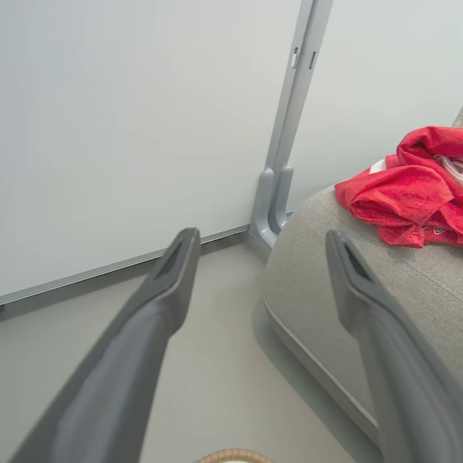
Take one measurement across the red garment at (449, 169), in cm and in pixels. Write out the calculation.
Real size ~ 14.3 cm
Endpoints: (439, 242), (456, 128)
Size in the image = sqrt((456 - 439)**2 + (242 - 128)**2) = 115 px
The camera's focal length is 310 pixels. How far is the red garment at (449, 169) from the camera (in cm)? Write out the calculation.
Depth = focal length * real size / size in the image = 310 * 14.3 / 115 = 38.5 cm
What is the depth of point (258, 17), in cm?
53.3
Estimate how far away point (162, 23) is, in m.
0.45
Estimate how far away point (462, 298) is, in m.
0.34
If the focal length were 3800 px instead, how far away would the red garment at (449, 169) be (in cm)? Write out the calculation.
Depth = focal length * real size / size in the image = 3800 * 14.3 / 115 = 472.5 cm
